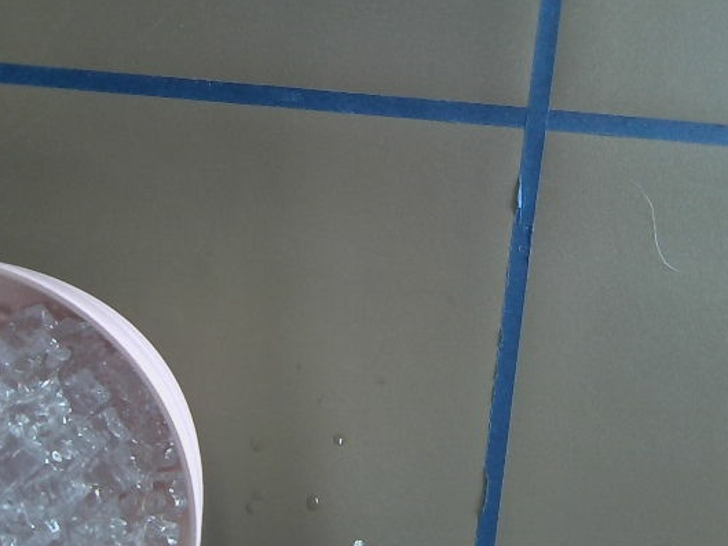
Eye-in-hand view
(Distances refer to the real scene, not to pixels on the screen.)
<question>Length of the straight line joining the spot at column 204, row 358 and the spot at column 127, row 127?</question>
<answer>12.3 centimeters</answer>
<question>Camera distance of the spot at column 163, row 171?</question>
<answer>31.7 centimeters</answer>
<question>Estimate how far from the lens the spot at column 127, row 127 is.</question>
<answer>31.5 centimeters</answer>
